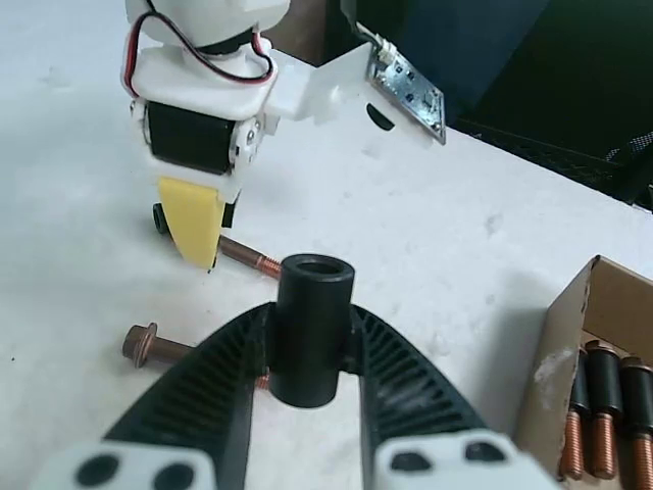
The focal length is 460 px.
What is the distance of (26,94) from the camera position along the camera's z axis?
1.112 feet

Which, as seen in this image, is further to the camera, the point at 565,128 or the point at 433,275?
the point at 565,128

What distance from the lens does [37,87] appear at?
0.348 metres

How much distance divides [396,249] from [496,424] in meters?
0.116

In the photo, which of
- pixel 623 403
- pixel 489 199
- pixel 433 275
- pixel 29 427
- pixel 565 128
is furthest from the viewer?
pixel 565 128

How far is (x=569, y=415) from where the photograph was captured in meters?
0.225

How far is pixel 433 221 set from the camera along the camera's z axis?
32.7 centimetres

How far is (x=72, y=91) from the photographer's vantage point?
0.352 metres

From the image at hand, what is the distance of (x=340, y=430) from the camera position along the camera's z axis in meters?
0.207

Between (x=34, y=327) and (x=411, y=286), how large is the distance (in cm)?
19.7

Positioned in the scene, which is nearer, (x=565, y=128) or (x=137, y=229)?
(x=137, y=229)

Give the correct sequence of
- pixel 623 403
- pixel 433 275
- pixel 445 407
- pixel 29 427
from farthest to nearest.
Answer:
pixel 433 275, pixel 623 403, pixel 29 427, pixel 445 407

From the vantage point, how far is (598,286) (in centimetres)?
26.3

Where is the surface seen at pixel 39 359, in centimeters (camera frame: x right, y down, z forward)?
(-12.3, 5.3, 20.3)

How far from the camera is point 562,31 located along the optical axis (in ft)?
1.629

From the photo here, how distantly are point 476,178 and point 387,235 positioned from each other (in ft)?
0.392

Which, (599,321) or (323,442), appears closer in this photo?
(323,442)

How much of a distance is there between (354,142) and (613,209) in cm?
22.1

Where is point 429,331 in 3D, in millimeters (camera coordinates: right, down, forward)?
(60, 51, 257)

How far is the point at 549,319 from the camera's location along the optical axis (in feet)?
0.894

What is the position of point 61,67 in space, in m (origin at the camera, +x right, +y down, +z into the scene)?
(-0.208, -0.137, 0.373)

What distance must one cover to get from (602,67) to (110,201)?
50.6 centimetres

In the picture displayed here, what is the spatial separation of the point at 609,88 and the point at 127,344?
544mm
